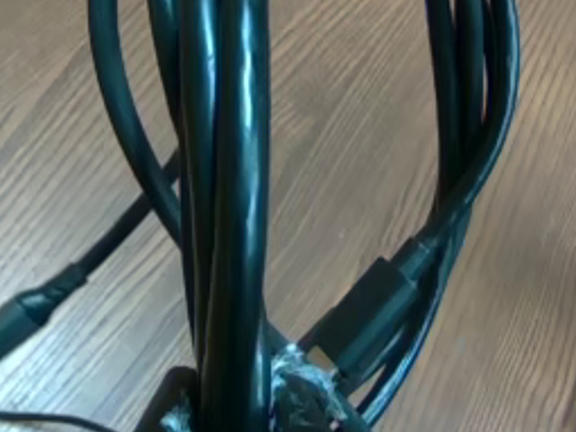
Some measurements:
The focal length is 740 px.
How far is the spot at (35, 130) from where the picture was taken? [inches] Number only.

21.4

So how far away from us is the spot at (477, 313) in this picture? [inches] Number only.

22.6

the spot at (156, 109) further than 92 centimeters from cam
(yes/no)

no

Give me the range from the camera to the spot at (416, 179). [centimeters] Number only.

61.6

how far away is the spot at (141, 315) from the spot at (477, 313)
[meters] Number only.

0.254

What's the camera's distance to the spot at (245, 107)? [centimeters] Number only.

8.6

